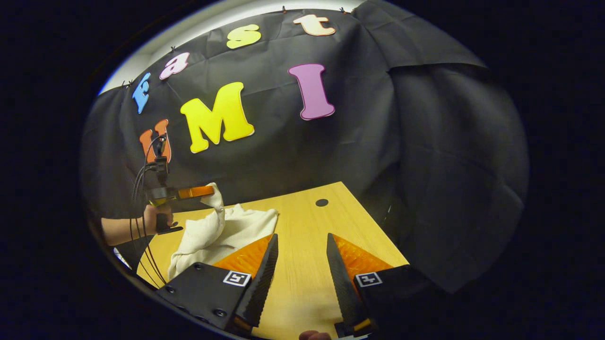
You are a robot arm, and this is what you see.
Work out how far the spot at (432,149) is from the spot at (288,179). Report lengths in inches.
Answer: 26.9 inches
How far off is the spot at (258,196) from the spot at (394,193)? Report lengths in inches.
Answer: 31.0 inches
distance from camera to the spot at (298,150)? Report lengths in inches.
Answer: 26.6 inches
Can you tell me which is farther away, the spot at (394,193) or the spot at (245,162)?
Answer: The spot at (394,193)
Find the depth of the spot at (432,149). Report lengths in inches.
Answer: 17.7 inches
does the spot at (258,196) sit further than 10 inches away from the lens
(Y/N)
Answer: Y
